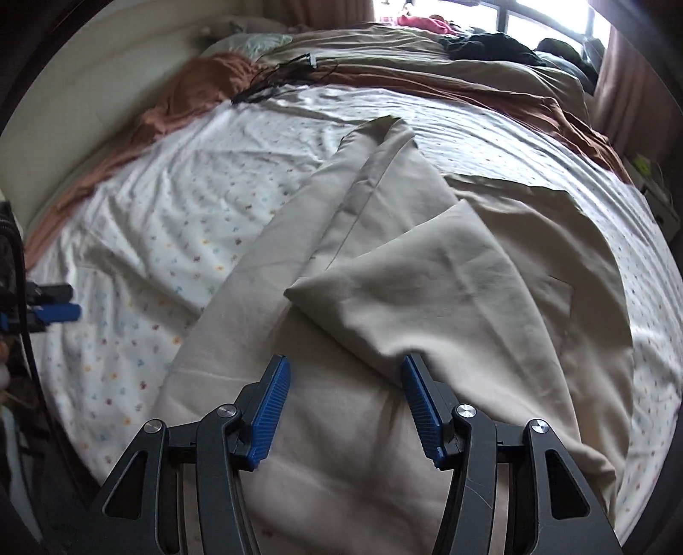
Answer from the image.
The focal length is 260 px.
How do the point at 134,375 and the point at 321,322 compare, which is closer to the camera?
The point at 321,322
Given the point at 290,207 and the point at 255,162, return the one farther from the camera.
The point at 255,162
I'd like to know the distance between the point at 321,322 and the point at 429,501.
0.101 metres
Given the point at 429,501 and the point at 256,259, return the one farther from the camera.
The point at 256,259
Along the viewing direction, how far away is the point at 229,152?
0.355 metres
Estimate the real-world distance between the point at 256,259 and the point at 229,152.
0.306 metres
